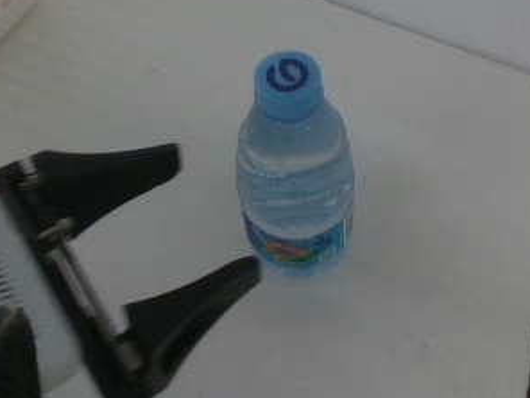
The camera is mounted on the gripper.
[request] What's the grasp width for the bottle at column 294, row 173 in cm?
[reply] Around 6.0 centimetres across.
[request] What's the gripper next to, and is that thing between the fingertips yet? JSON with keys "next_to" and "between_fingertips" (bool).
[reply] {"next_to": "water bottle", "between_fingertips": false}
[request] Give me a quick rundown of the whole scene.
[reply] A small clear plastic water bottle with a blue cap and a colourful label stands upright on a plain, pale surface. A black two-finger gripper reaches in from the left with its fingers open. The rest of the surface around the bottle is mostly empty.
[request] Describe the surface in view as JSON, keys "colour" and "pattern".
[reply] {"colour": "white or light grey", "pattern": "plain"}
